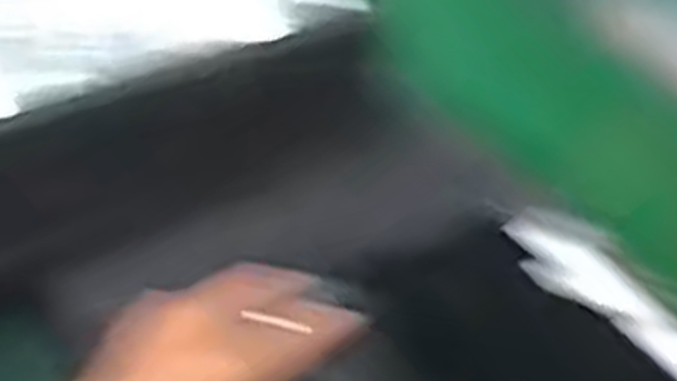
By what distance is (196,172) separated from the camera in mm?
729

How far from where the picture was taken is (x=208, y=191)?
0.733m

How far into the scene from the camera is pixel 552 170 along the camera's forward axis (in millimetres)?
693

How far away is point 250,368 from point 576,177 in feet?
0.745

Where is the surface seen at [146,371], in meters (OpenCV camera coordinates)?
(-0.086, 0.081, 0.565)

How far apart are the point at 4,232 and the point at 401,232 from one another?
8.74 inches

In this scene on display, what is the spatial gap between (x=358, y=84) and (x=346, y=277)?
11.6cm

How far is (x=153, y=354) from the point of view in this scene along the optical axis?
0.570 metres

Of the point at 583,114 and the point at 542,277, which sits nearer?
the point at 542,277

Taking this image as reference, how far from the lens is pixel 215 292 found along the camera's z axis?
1.963 ft

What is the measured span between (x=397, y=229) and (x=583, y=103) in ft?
0.442

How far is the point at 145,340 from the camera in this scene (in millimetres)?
582

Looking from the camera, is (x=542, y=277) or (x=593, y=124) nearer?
(x=542, y=277)

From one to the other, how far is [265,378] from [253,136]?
199mm

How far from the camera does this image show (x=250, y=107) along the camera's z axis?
0.711m

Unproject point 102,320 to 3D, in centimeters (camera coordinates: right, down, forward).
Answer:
(-12.3, 6.8, 65.3)

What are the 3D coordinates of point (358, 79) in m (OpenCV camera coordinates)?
(0.011, -0.063, 0.712)

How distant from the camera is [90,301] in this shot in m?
0.653

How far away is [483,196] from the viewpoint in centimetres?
65.0
